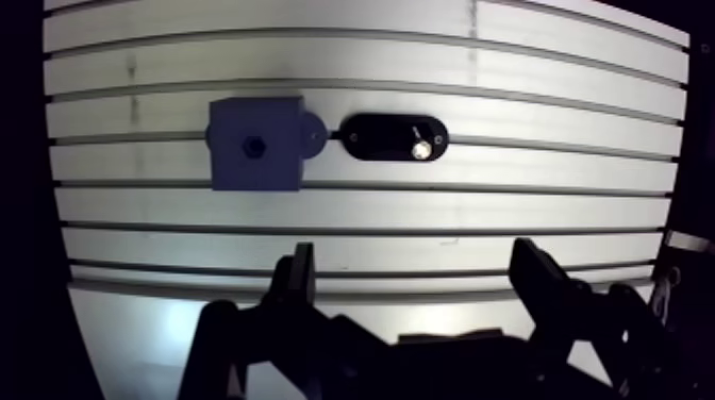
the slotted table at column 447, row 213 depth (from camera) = 42.3 centimetres
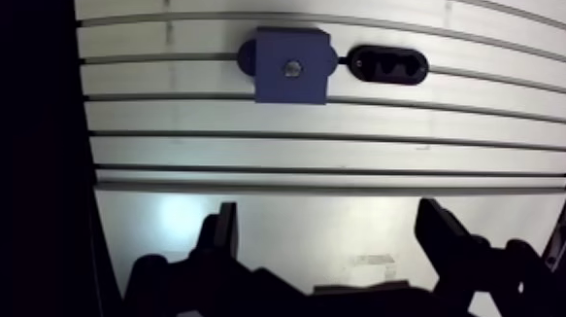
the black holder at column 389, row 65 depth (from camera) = 42.6 centimetres
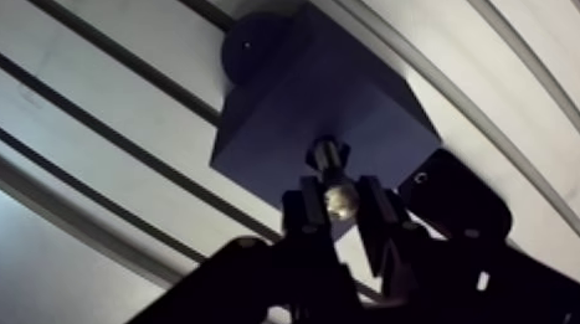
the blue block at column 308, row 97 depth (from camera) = 19.2 centimetres
